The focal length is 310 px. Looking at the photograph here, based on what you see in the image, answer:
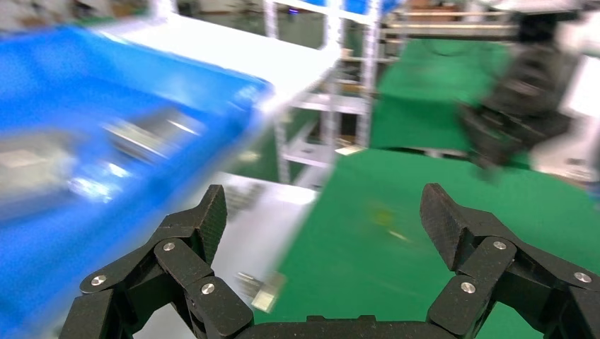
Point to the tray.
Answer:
(106, 155)

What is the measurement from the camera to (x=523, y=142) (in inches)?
12.08

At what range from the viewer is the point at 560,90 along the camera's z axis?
314 millimetres

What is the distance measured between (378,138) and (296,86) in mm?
857

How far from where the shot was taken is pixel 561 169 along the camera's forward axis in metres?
1.55

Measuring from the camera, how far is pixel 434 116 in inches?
47.92

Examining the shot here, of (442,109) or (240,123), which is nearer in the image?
(240,123)

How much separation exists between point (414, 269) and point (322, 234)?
6.97 inches

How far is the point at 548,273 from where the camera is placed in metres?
0.09

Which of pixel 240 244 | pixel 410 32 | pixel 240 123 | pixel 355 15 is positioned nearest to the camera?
pixel 240 123

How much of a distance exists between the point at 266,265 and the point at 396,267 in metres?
0.28

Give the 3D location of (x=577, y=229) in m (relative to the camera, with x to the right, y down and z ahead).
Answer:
(0.532, 0.109, 0.587)

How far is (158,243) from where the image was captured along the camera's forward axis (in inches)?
4.28

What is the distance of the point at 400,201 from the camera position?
2.214 feet

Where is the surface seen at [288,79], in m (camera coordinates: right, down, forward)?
(-0.023, -0.173, 0.567)

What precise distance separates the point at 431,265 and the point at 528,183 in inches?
14.49

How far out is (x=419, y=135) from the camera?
1.27 m

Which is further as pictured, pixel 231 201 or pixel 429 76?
pixel 429 76
